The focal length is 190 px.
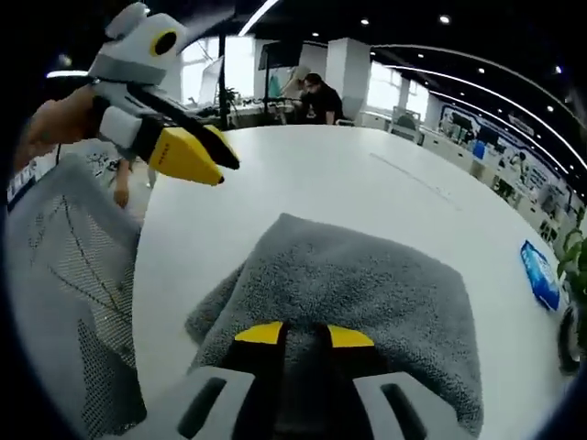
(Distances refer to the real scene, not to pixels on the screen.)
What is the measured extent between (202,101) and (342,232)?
91.7 centimetres

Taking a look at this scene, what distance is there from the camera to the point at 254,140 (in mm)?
550

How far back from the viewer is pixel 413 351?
8.2 cm

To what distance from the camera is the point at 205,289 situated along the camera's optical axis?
15.6 centimetres

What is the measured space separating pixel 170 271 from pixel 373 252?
0.195m

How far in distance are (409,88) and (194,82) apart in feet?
19.255

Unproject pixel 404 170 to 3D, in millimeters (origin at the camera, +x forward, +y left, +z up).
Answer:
(449, -278, 170)

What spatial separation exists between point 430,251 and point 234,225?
0.256 metres

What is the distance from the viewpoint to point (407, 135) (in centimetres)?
222.1

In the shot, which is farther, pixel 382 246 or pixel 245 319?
pixel 382 246

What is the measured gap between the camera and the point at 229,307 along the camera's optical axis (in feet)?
0.386

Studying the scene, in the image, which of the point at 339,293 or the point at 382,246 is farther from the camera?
the point at 382,246

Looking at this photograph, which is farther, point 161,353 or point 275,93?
point 275,93

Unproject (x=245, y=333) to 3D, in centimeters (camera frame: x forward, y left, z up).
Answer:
(8.6, 2.8, -5.0)

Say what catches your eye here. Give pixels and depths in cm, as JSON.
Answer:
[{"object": "towel", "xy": [367, 275], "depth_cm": 12.6}, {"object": "tabletop", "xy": [303, 183], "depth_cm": 32.4}]

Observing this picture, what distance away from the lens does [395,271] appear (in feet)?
0.410

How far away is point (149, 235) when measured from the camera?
0.665ft

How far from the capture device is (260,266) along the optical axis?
0.140 metres
